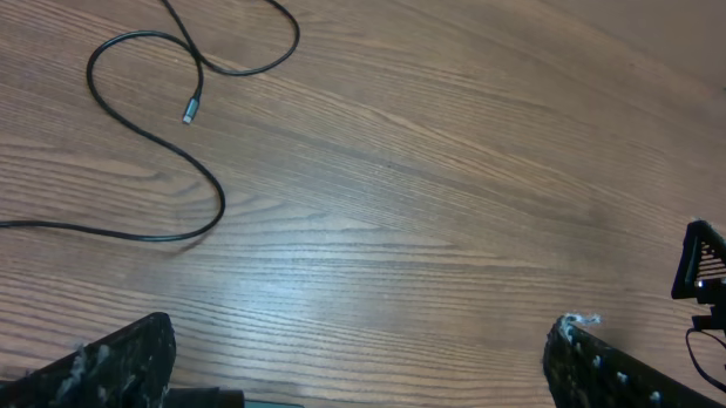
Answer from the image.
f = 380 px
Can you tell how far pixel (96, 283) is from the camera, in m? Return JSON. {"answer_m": 0.347}
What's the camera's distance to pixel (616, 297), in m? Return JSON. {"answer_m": 0.569}
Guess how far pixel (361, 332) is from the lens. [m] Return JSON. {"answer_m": 0.419}
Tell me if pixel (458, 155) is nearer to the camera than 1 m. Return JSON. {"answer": true}
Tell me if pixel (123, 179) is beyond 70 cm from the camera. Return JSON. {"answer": false}
